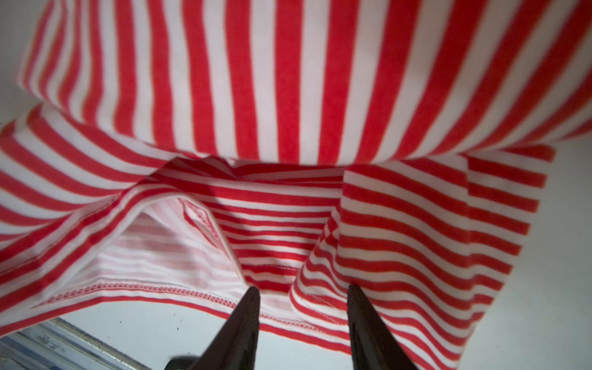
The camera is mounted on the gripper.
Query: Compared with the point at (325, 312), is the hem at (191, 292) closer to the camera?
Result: no
